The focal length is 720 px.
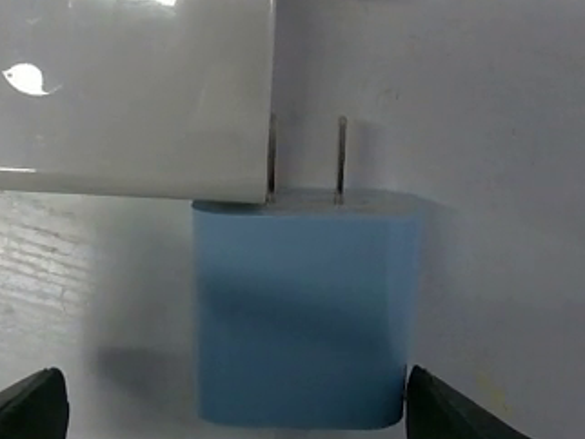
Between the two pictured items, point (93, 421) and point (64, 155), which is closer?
point (64, 155)

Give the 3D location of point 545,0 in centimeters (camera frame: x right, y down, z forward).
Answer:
(4.7, -4.1, 14.1)

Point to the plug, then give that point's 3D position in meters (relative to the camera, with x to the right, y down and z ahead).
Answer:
[302,312], at (0.002, 0.017, 0.129)

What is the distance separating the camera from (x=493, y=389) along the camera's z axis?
160 millimetres

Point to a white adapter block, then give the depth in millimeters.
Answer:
(99, 31), 115 millimeters

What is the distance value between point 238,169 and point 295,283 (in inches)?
0.91

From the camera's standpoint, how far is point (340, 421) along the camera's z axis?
134mm

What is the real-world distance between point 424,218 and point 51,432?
0.285 ft

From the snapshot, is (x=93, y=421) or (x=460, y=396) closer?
(x=460, y=396)

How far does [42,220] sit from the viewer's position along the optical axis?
14.8 centimetres

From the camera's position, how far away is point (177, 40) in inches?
4.54

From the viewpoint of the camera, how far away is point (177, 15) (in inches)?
4.50

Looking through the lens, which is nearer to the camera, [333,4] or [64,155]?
[64,155]

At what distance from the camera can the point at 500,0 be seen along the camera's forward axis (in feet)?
0.460

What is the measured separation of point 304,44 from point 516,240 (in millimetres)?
60

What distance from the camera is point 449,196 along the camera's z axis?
0.149 meters

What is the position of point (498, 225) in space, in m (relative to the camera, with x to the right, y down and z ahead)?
(0.043, 0.002, 0.151)

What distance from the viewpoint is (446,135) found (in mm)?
146
